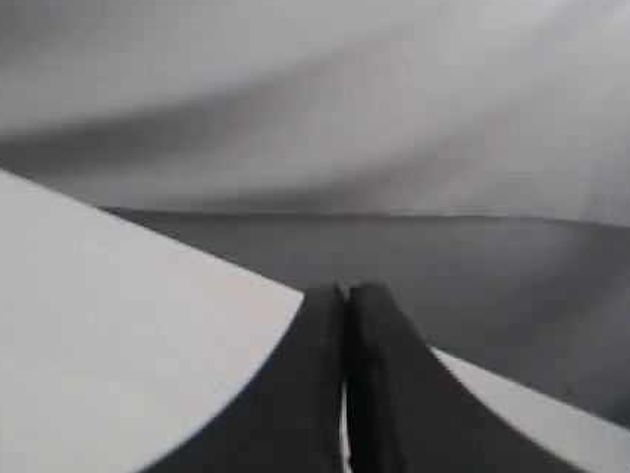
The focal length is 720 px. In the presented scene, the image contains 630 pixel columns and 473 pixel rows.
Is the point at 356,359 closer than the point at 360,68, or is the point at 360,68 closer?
the point at 356,359

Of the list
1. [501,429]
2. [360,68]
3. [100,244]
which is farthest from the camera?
[360,68]

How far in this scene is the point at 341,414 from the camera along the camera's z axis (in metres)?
0.082

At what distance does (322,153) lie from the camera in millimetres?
944

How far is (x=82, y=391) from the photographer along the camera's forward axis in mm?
475

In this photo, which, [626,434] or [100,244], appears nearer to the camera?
[100,244]

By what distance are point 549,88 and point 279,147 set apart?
367mm

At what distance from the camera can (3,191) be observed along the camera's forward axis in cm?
64.1

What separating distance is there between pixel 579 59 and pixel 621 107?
9.6 centimetres

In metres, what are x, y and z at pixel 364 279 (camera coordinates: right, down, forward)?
(0.072, 0.062, 1.049)

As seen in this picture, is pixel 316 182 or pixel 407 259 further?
pixel 407 259

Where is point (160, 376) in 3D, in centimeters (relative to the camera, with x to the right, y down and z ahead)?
(-10.7, 9.7, 52.3)

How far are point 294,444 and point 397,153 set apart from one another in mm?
904

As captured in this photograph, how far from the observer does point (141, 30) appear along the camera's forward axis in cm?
83.6

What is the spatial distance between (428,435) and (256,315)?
0.591 meters

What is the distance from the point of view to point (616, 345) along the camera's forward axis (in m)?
1.118

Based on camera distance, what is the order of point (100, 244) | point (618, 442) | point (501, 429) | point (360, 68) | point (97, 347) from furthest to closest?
point (360, 68) → point (618, 442) → point (100, 244) → point (97, 347) → point (501, 429)

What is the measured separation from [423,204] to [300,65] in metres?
0.265

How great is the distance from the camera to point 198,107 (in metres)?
0.888

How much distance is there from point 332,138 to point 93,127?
0.297m

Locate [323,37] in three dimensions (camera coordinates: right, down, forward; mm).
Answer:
(11, -245, 873)

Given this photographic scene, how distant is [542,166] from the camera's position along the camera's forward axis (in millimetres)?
990

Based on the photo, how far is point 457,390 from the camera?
8.6 cm
